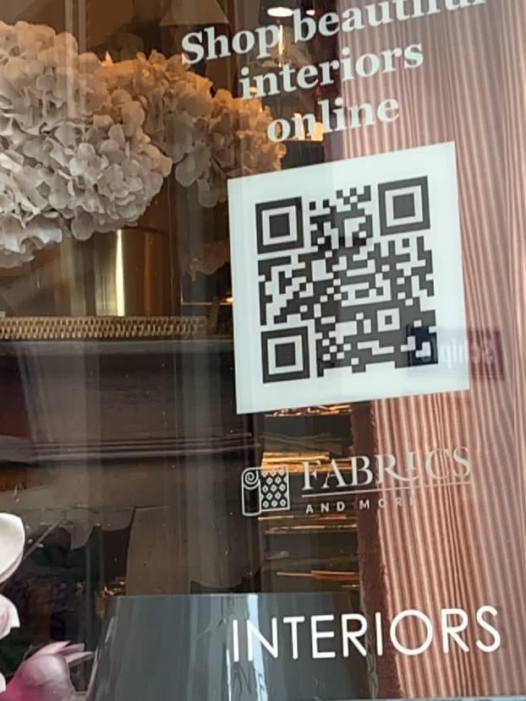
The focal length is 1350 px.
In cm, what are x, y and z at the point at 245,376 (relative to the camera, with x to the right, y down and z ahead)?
(-1, 2, 117)

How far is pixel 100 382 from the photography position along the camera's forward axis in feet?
4.99

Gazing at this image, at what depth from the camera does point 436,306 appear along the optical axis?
1095mm

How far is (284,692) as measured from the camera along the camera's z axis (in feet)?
3.83

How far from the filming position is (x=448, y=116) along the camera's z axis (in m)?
1.28

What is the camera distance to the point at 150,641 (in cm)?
119

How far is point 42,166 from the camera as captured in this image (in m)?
1.48

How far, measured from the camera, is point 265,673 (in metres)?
1.17

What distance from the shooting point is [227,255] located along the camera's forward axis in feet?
3.95

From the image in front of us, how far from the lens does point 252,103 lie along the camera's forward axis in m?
1.23
